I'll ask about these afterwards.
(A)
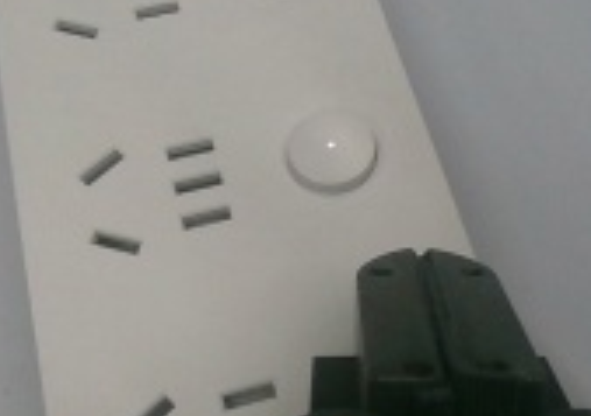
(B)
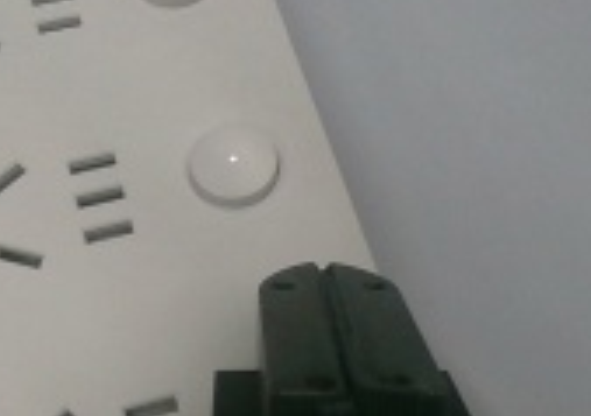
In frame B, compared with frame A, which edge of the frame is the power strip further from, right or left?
Right.

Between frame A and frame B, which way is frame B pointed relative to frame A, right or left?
Right.

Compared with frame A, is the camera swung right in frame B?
Yes.

